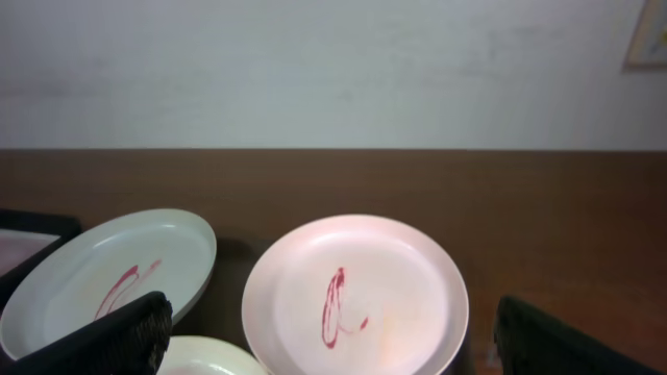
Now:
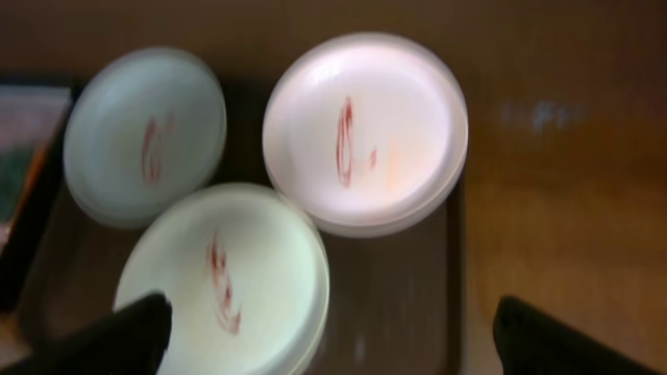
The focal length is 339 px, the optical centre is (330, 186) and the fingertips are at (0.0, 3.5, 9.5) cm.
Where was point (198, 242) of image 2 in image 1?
out of view
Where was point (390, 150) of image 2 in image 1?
[384, 319]
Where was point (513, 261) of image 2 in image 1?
out of view
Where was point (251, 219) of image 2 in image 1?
out of view
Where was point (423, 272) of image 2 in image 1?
out of view
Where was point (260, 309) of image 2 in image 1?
out of view
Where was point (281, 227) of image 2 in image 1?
out of view
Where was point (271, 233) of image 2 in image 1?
out of view
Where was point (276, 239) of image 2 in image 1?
out of view
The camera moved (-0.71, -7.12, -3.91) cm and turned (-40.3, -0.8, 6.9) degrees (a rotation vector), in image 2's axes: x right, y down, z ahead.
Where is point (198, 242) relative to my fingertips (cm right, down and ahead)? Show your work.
In image 1: out of view, so can't triangulate
Estimated depth: about 32.5 cm
Right of the camera = (x - centre x) * depth / focal length = (198 - 330) * 32.5 / 339 = -12.7 cm
Down from the camera = (y - centre y) * depth / focal length = (242 - 186) * 32.5 / 339 = 5.4 cm
From the fingertips = (right, down, depth) - fingertips = (-12.7, 5.4, 32.5) - (0.0, 3.5, 9.5) = (-12.7, 1.9, 23.0) cm
Would closing now pinch that exact spot? no
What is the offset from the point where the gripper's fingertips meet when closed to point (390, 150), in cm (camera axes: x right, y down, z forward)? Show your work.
In image 1: (384, 319)
Lens distortion: small
Without the rotation = (384, 319) rotated by (40.3, 0.8, -6.9) degrees = (389, 63)
Disparity in y = 63 - 150 = -87 px
Pixels from centre = 63 - 186 = -123 px
Depth = (focal length * move down - pixels from centre * move ahead) / disparity = (339 * (-7.12) - (-123) * (-3.91)) / (-87) = (-2413.68 - 480.93) / (-87) = -2894.61 / (-87) = 33.3 cm
Right of the camera = (x - centre x) * depth / focal length = (390 - 330) * 33.3 / 339 = 5.9 cm
Down from the camera = (y - centre y) * depth / focal length = (150 - 186) * 33.3 / 339 = -3.5 cm
From the fingertips = (right, down, depth) - fingertips = (5.9, -3.5, 33.3) - (0.0, 3.5, 9.5) = (5.9, -7.0, 23.8) cm
Would closing now pinch that exact spot? no
